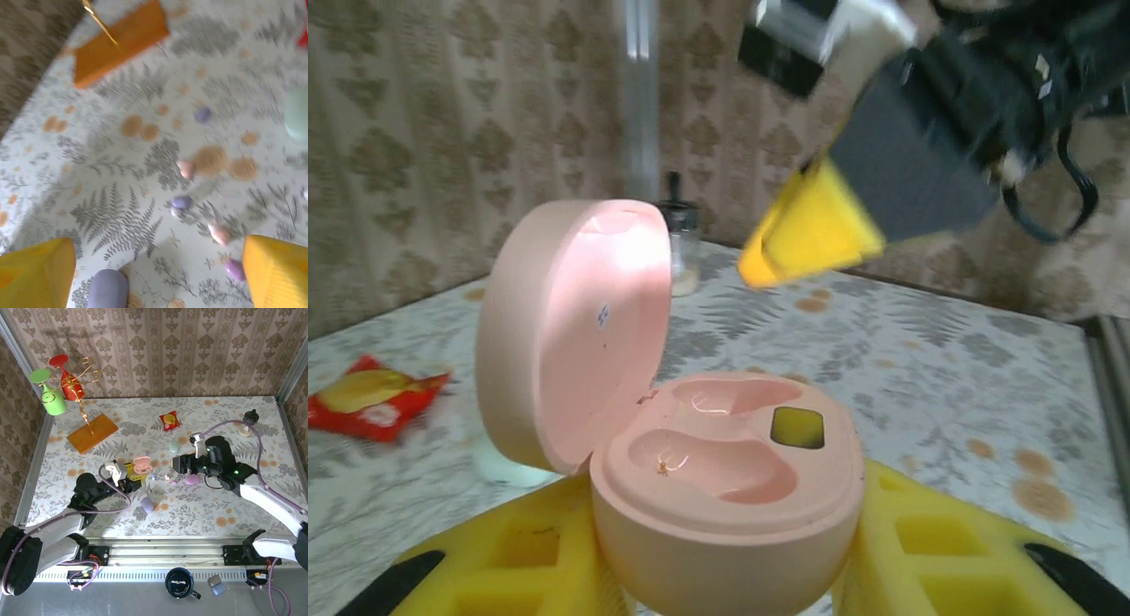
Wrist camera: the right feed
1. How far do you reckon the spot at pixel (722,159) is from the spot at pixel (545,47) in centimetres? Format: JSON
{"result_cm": 30.4}
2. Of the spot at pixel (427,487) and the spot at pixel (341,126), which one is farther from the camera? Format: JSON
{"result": "spot at pixel (341,126)"}
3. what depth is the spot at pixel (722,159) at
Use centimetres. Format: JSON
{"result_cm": 82.8}
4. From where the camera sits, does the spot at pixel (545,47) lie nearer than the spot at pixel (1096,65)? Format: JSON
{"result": false}
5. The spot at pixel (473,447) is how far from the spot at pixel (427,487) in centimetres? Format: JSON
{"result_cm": 4.0}
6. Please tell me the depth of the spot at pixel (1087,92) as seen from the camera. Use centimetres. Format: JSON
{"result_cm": 20.5}
